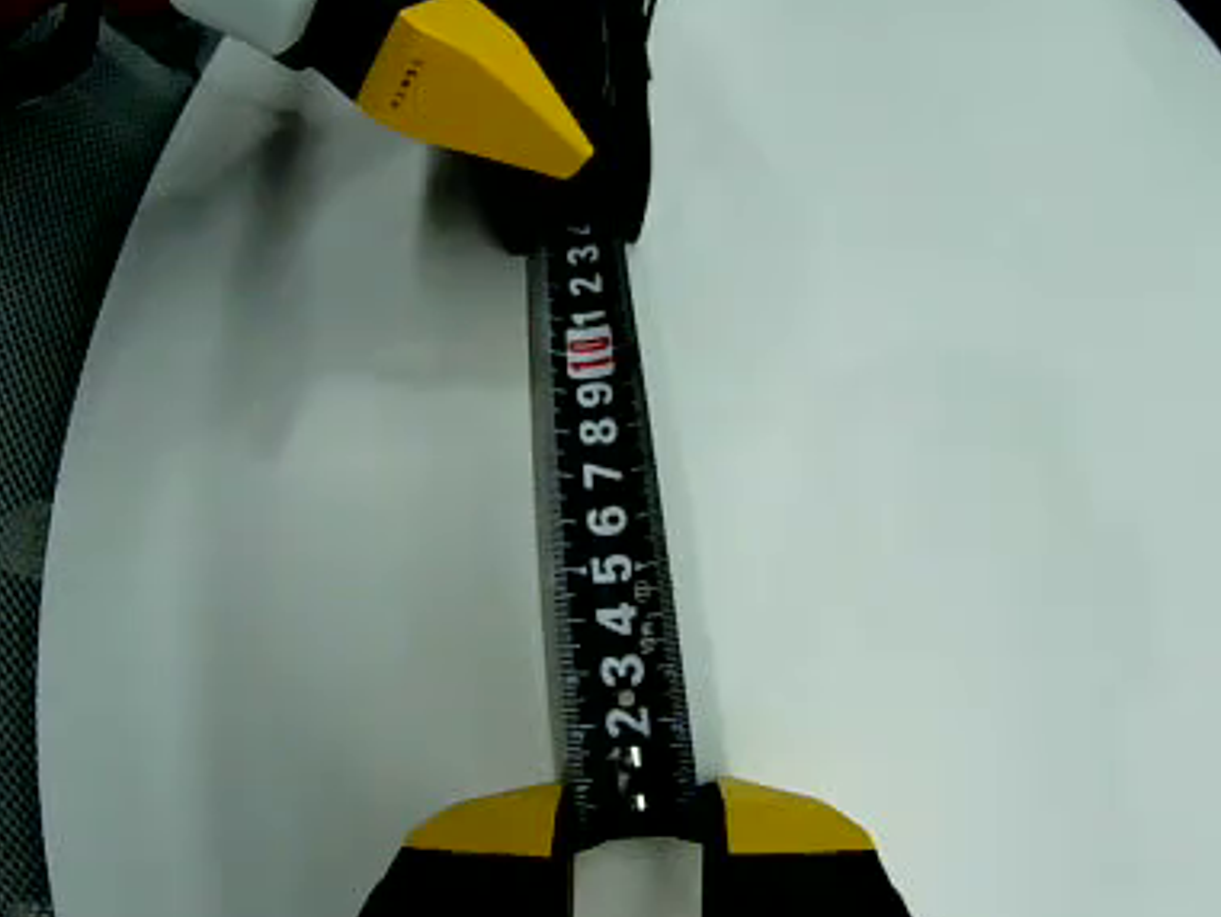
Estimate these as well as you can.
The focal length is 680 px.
open gripper how much for the tape measure (centimetres)? Leave out the unit. -> 2.2
distance from camera to the tape measure (centimetres)? Leave out the unit. -> 11.7
